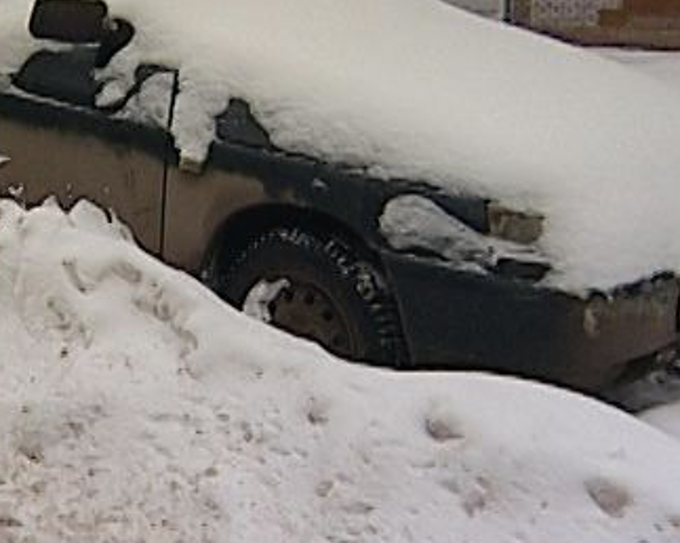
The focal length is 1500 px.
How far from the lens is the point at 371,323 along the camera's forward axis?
172 inches

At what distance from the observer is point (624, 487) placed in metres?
2.90

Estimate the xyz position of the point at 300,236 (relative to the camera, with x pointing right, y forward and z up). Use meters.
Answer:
(-0.12, 4.48, 0.10)

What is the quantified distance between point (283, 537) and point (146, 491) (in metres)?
0.29

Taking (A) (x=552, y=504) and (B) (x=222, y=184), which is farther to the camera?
(B) (x=222, y=184)

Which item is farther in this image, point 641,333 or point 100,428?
point 641,333

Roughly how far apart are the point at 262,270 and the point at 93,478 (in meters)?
1.68

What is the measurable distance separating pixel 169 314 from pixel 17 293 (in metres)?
0.36

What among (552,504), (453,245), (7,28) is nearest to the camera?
(552,504)

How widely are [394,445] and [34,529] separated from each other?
28.5 inches

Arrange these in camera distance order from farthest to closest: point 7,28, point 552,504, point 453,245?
1. point 7,28
2. point 453,245
3. point 552,504

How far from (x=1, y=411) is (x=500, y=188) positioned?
164 cm

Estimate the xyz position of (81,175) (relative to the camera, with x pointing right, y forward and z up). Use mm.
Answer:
(-844, 4821, 312)

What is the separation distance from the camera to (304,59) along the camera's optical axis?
4.58 m

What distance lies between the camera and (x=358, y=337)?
4.39 meters

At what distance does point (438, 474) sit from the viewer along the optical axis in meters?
2.92

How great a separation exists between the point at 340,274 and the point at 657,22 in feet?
53.7

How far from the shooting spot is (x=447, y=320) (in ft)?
13.9

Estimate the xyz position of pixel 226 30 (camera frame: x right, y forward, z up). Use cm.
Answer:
(-36, 470, 76)

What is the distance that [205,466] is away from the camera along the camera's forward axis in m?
2.96

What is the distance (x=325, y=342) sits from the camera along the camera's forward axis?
14.8 ft

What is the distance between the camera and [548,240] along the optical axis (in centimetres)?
413

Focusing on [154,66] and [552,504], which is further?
[154,66]
